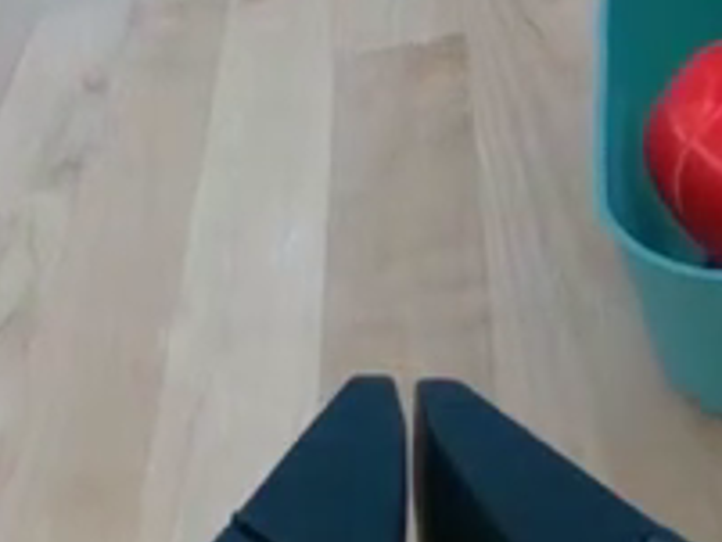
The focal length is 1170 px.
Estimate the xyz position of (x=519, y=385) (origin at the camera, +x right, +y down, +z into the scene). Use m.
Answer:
(0.039, 0.028, 0.292)

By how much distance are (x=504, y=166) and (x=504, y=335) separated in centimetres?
6.8

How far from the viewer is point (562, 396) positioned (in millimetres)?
287

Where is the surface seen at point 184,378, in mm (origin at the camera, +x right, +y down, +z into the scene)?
(-49, 30, 322)

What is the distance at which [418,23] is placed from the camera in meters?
0.418

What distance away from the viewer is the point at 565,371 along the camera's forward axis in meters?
0.292

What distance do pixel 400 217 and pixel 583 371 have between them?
82 millimetres

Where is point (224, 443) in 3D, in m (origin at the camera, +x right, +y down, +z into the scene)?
(-0.036, 0.045, 0.302)

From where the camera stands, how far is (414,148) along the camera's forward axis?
368mm

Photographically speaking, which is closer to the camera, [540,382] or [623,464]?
[623,464]

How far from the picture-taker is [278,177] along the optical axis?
1.228 feet

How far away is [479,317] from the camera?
0.312 meters

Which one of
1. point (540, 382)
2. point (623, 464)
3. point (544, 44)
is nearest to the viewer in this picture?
point (623, 464)

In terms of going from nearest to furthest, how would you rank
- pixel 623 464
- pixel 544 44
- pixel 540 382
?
pixel 623 464
pixel 540 382
pixel 544 44

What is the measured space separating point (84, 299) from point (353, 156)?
0.315ft

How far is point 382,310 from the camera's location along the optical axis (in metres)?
0.322

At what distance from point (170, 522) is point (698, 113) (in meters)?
0.159

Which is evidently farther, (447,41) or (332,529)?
(447,41)

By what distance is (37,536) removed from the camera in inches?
11.59

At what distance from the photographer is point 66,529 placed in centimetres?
29.4

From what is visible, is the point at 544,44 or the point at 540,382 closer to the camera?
the point at 540,382

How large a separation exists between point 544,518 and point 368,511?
1.2 cm
